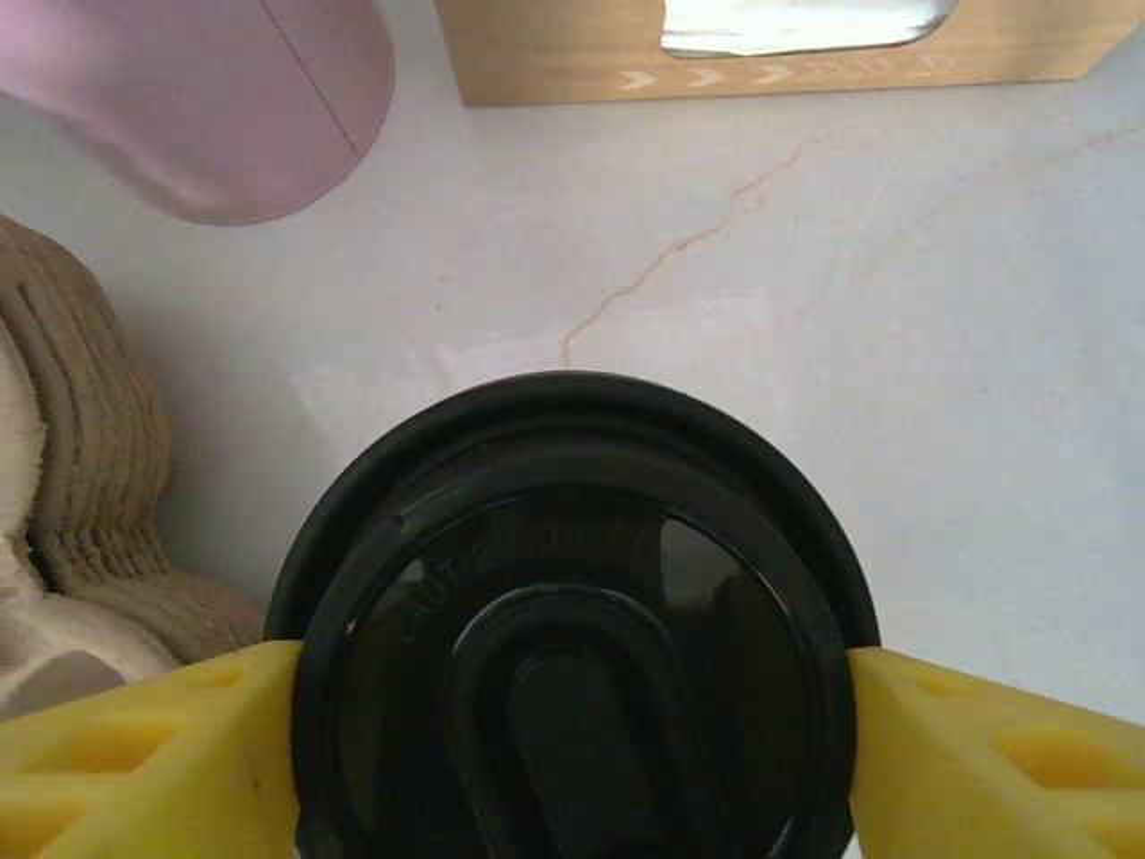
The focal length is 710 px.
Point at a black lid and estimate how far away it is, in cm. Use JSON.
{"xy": [578, 607], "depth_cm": 8.3}
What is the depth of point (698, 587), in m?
0.09
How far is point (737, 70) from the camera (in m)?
0.21
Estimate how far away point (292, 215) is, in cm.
22.9
